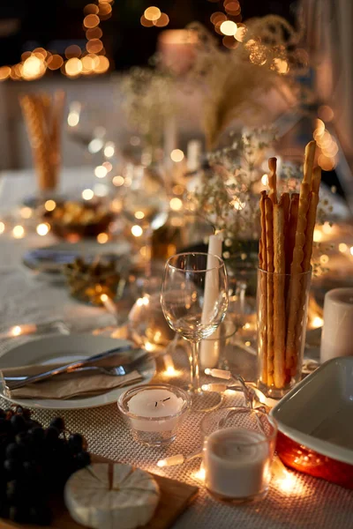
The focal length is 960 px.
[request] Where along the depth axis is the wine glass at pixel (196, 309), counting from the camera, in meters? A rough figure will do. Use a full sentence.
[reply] The wine glass at pixel (196, 309) is at a depth of 1.19 m.
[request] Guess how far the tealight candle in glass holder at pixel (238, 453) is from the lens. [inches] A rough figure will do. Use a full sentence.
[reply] The distance from the camera to the tealight candle in glass holder at pixel (238, 453) is 40 in.
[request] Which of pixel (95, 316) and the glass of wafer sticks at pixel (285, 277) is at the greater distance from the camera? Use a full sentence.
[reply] Comparing how far pixel (95, 316) and the glass of wafer sticks at pixel (285, 277) are from the camera, the farther is pixel (95, 316).
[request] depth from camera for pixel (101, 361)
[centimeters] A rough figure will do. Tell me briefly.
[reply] In camera coordinates, pixel (101, 361) has a depth of 124 cm.
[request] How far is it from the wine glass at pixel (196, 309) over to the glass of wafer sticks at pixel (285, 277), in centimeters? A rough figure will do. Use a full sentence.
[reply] The real-world distance between the wine glass at pixel (196, 309) and the glass of wafer sticks at pixel (285, 277) is approximately 12 cm.
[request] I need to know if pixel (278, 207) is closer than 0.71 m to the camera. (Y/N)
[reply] N.
